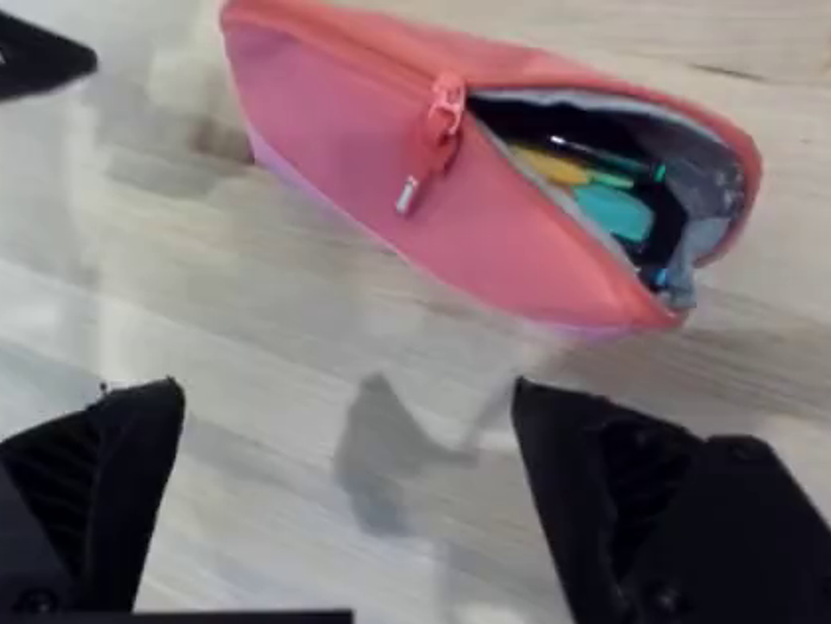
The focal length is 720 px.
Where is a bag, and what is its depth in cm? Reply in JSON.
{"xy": [545, 188], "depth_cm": 25.6}
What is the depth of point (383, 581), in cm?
35.3
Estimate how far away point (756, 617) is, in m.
0.101
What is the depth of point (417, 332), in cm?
35.2
